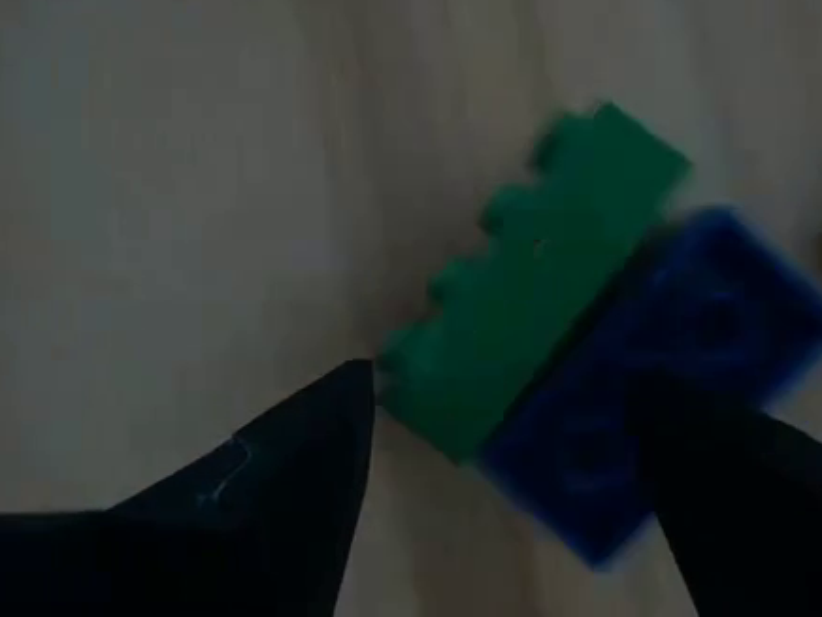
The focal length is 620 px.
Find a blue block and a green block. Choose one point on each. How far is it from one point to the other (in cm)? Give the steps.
Blue block: pixel (713, 316), depth ≈ 10.4 cm
Green block: pixel (566, 227), depth ≈ 10.0 cm
Gap in the image plane ≈ 3.0 cm
Depth gap = 10.4 − 10.0 = 0.4 cm
Distance = √(gap in the image plane² + depth gap²) = √(3.0² + 0.4²) = 3.0 cm
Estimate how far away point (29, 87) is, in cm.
14.3
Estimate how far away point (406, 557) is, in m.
0.139
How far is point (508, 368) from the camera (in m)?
0.100
